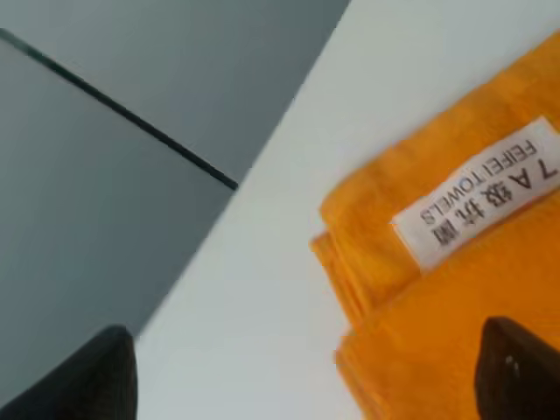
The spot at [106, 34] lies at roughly 19 inches from the camera.
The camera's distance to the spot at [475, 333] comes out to 9 inches.
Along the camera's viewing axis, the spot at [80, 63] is 19 inches out.
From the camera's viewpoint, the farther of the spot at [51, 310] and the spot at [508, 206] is the spot at [51, 310].
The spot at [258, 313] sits 12 inches from the camera.
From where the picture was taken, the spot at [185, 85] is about 19 inches away.
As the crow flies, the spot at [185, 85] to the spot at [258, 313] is 10 inches.
